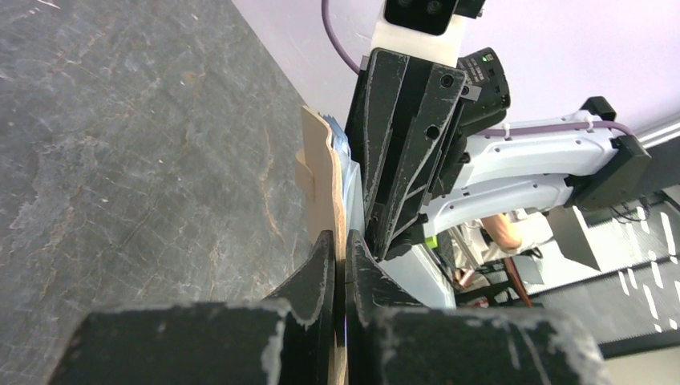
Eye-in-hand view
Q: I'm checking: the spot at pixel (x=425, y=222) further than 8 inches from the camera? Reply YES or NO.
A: YES
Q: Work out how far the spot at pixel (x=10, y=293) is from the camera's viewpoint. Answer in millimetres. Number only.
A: 202
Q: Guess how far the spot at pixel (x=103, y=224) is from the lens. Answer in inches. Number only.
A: 10.4
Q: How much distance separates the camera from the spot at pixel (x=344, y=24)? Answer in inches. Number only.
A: 25.0
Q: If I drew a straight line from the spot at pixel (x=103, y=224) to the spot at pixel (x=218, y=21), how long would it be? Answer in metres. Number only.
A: 0.396
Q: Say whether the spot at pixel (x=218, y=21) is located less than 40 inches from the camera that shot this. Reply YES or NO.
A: YES
